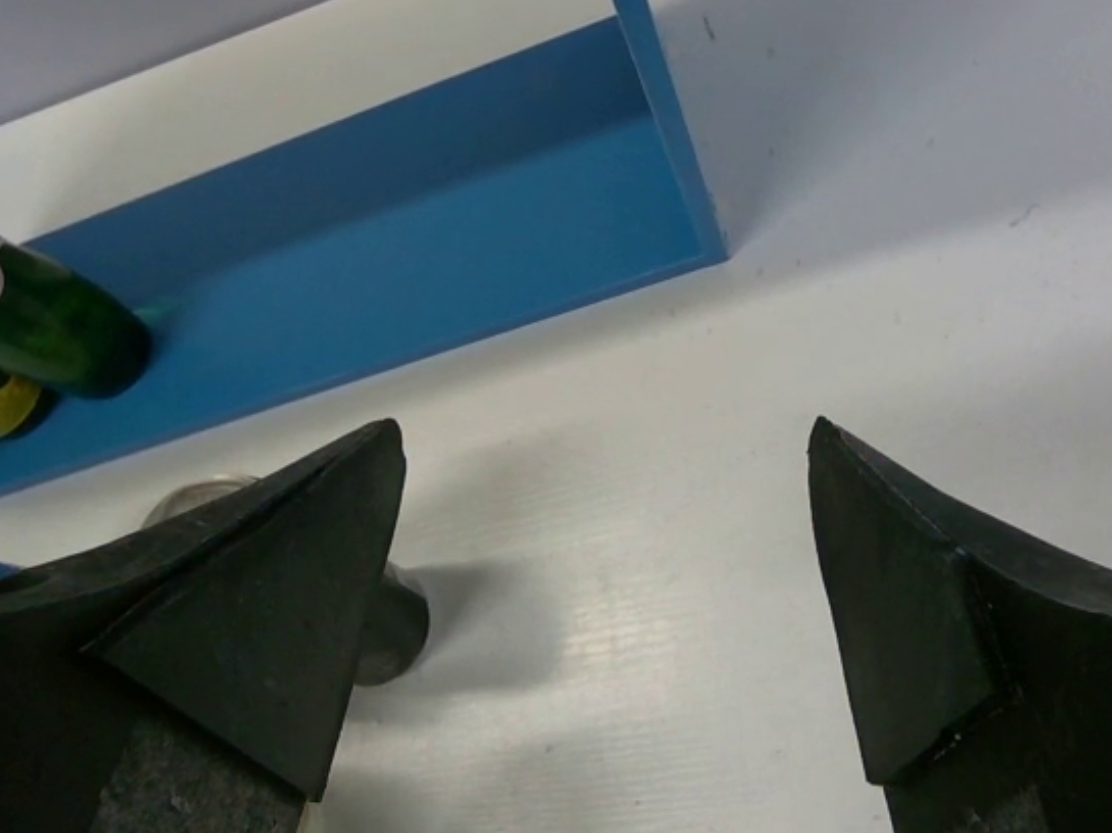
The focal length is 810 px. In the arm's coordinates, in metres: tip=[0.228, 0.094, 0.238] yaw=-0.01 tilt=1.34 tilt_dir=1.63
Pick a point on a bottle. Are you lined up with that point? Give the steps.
Bottle: at (39, 323)
Spot straight below the gripper: (777, 610)
Gap right in the image ≈ -0.381 m
Gap up in the image ≈ 0.151 m
Image right, in the arm's axes = (cos(yaw), sin(yaw)) = (cos(-0.01), sin(-0.01)) = (1.000, -0.010)
Image up, in the arm's axes = (-sin(yaw), cos(yaw)) = (0.010, 1.000)
Move = gap right · image right + gap up · image up = -0.381 · (1.000, -0.010) + 0.151 · (0.010, 1.000) = (-0.379, 0.155) m
Target = tip + move = (0.228, 0.094) + (-0.379, 0.155) = (-0.151, 0.249) m
Length of the move = √((-0.379)² + 0.155²) = 0.409 m
Lined up (within 0.02 m)? 0.409 ≥ 0.02, so no
